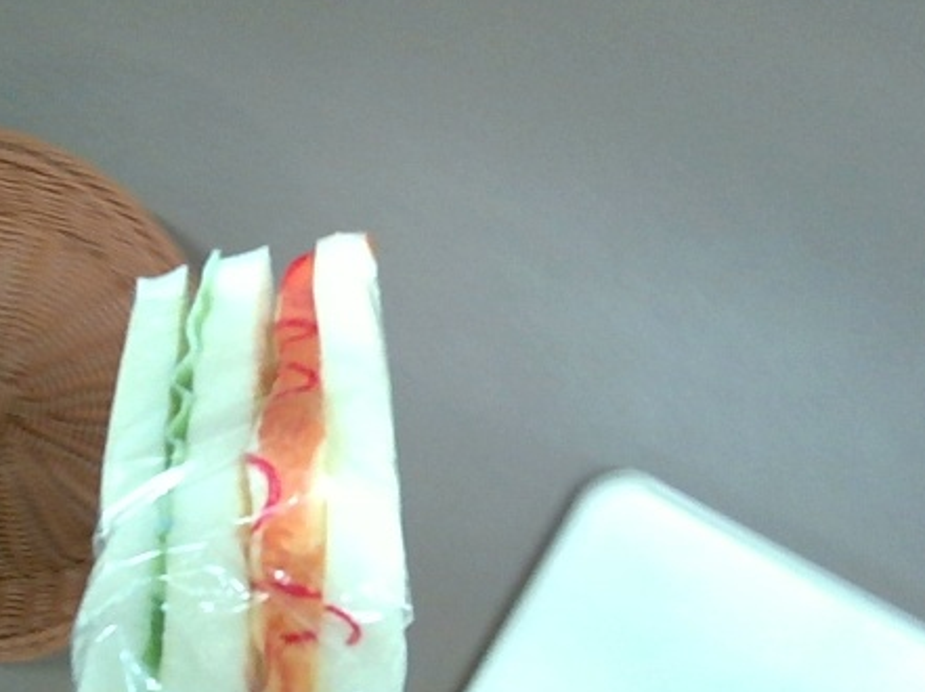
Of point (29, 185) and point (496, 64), point (496, 64) is lower.
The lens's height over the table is 489mm.
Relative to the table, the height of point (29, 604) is 34mm.
